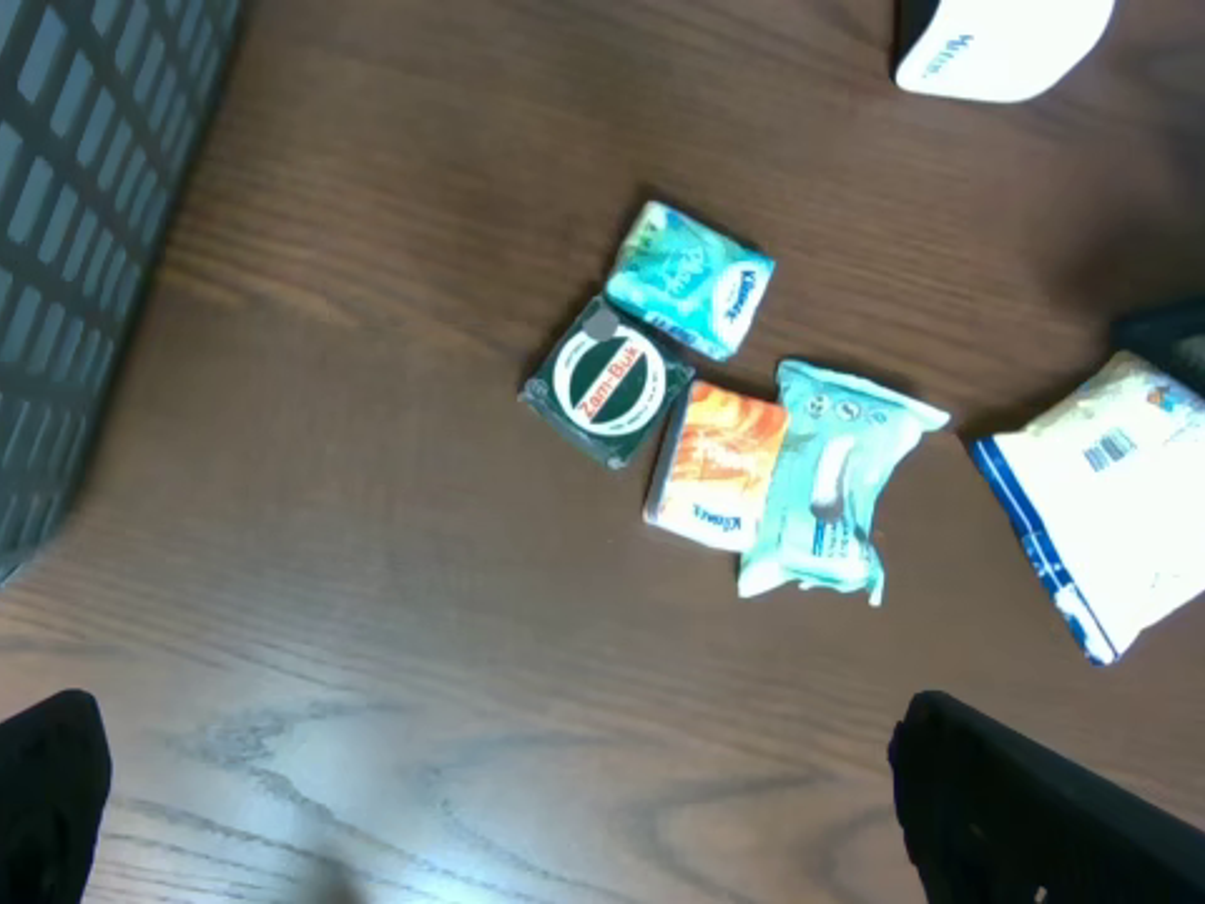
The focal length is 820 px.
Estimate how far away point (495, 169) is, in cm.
43.3
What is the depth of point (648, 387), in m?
0.403
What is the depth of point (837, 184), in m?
0.447
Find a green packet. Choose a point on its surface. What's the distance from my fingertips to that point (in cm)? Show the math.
Where the fingertips would meet: at (484, 741), depth ≈ 9.5 cm
Green packet: at (606, 385), depth ≈ 40.2 cm
Forward = object depth - fingertip depth = 40.2 - 9.5 = 30.7 cm
Right of the fingertips ≈ 5.7 cm
Down from the fingertips ≈ -6.7 cm
Distance = √(forward² + right² + down²) = √(30.7² + 5.7² + (-6.7)²) = 31.9 cm
